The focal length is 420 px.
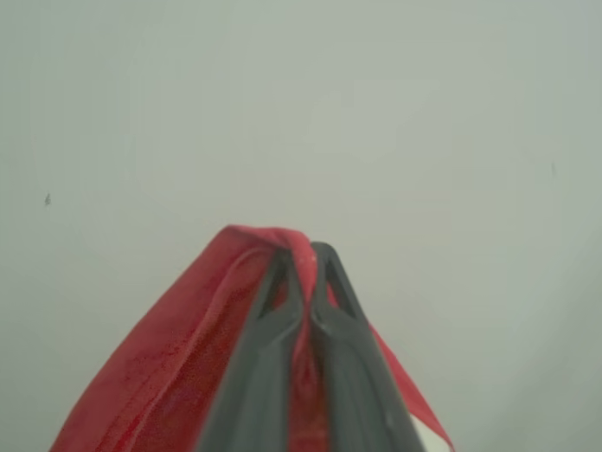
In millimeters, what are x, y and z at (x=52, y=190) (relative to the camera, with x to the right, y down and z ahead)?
(-179, -26, 291)

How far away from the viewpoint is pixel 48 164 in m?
0.28

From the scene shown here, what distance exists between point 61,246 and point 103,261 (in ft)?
0.10

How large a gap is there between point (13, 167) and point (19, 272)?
7.8 cm

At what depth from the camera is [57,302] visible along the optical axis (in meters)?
0.31

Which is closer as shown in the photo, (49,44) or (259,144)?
(49,44)

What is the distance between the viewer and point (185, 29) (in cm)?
28.3

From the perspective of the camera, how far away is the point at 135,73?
0.28 m

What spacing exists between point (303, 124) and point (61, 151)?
0.586ft

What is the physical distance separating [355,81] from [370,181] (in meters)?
0.09

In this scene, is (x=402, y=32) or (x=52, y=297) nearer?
(x=52, y=297)

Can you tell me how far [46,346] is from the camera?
317mm

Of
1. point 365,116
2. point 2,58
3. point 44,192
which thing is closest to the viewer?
point 2,58

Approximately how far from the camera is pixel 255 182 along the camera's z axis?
335 millimetres

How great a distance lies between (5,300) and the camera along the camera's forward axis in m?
0.30

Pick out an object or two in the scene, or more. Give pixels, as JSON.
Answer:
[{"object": "red garment", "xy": [137, 407]}]

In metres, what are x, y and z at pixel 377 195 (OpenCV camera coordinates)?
(0.074, -0.030, 0.403)

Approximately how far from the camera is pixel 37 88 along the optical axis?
26.8 centimetres
